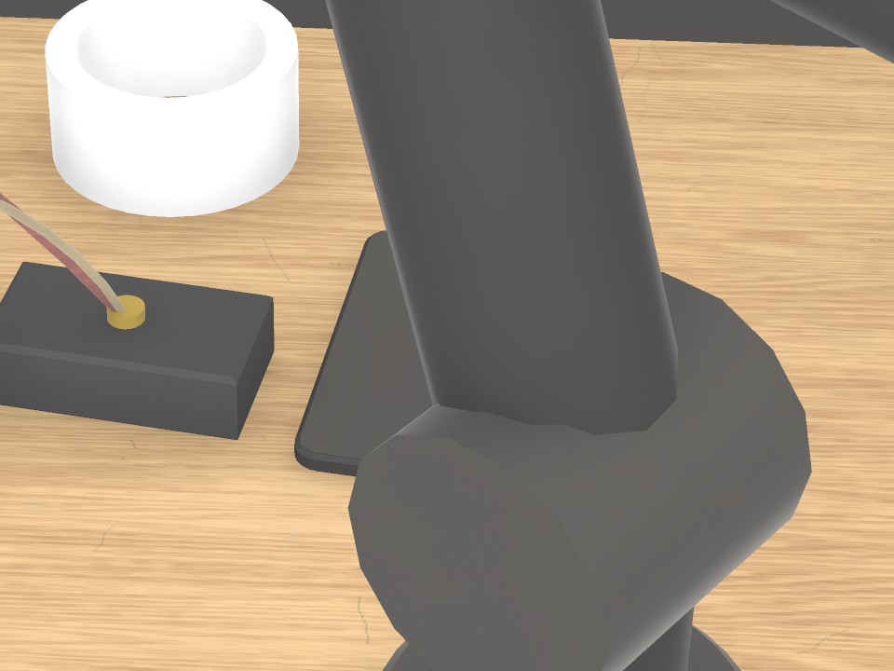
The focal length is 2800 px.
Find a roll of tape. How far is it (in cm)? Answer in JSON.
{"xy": [175, 134], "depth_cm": 108.7}
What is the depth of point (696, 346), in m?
0.782
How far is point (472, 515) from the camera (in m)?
0.754
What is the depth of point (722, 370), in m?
0.781
